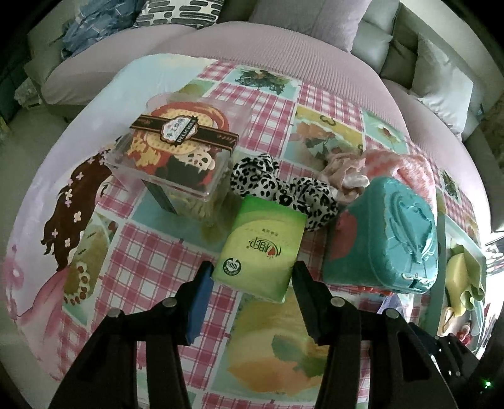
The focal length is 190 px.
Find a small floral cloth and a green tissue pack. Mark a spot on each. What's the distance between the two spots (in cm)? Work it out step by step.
Small floral cloth: pixel (254, 176), depth ≈ 15.1 cm
Green tissue pack: pixel (256, 261), depth ≈ 11.2 cm
Offset across the image ≈ 5.8 cm
Depth offset = 15.1 - 11.2 = 3.9 cm
Distance = √(offset across the image² + depth offset²) = √(5.8² + 3.9²) = 7.0 cm
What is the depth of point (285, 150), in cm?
21.3
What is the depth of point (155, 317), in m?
0.06
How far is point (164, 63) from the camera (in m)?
0.26
